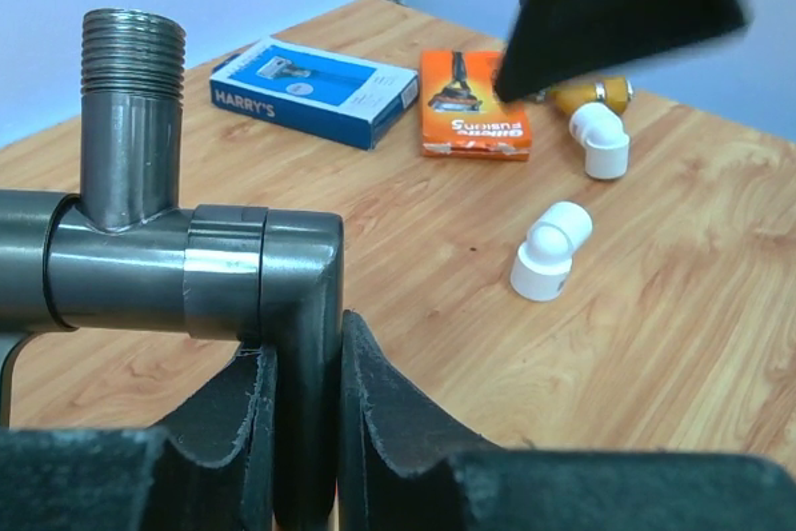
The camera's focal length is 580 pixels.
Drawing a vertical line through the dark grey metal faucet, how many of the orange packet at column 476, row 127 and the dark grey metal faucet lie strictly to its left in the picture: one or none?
None.

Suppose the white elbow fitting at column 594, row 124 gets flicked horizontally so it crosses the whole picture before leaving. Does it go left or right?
Left.

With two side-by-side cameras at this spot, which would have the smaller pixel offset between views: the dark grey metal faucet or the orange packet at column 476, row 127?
The orange packet.

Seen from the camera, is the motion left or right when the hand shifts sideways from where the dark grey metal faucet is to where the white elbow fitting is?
Right.

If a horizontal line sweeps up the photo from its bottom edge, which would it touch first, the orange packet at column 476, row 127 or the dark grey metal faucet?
The dark grey metal faucet.

